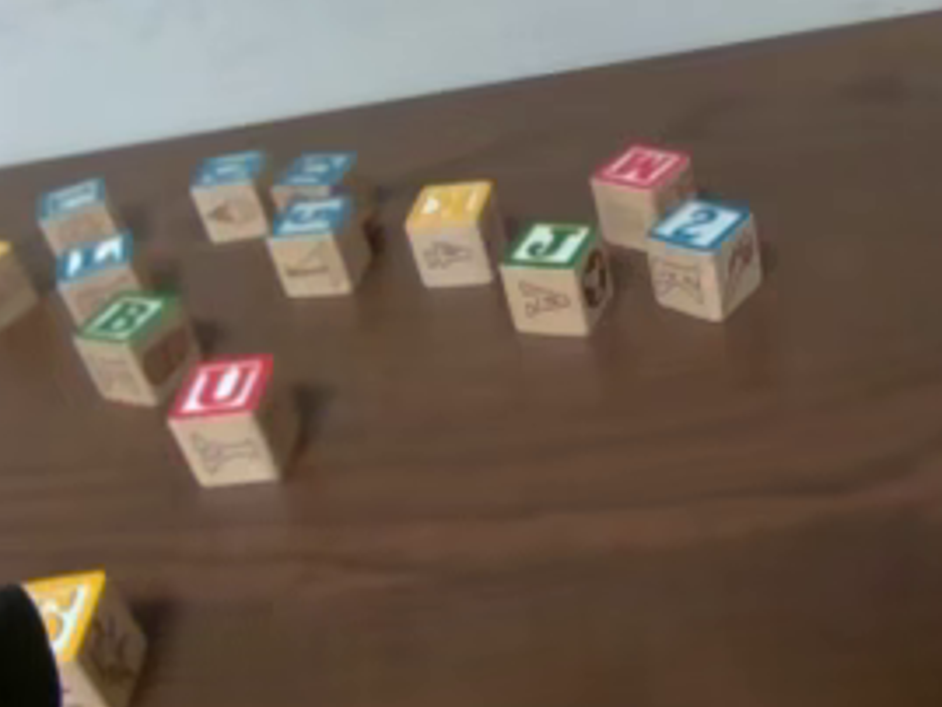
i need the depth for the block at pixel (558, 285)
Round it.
Its depth is about 40 centimeters.
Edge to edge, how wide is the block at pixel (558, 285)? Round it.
I'd estimate 4 centimeters.
